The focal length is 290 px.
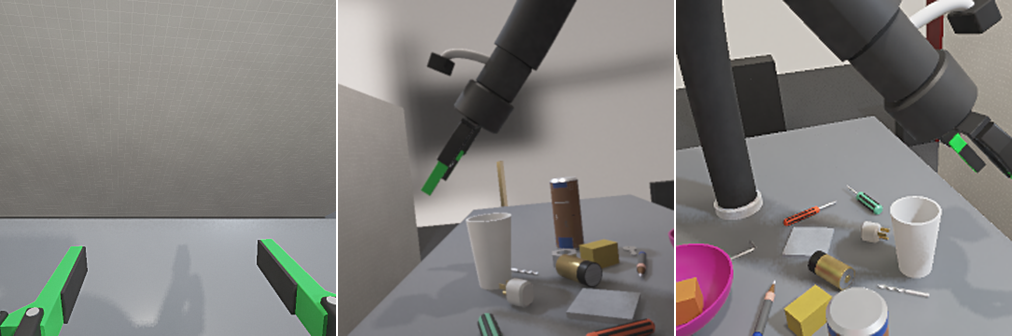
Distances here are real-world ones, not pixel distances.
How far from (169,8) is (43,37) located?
0.17 m

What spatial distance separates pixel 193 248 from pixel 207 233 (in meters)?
0.03

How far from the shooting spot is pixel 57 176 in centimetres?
72.0

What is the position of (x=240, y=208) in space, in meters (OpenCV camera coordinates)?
(0.251, 0.142, 1.020)

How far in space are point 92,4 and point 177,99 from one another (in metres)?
0.20

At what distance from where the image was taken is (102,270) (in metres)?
0.30

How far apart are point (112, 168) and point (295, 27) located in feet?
1.55

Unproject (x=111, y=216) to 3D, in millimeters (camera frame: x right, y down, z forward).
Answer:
(-203, 172, 1014)

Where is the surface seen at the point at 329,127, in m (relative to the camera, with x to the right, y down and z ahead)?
(0.326, -0.082, 0.603)

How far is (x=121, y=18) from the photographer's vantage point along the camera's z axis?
0.35m

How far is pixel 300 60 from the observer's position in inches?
17.25

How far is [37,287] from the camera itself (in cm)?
28.3

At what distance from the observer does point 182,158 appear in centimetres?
67.6

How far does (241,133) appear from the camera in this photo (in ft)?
1.98

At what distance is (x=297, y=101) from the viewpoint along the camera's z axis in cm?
52.2

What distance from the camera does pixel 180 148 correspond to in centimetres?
63.9
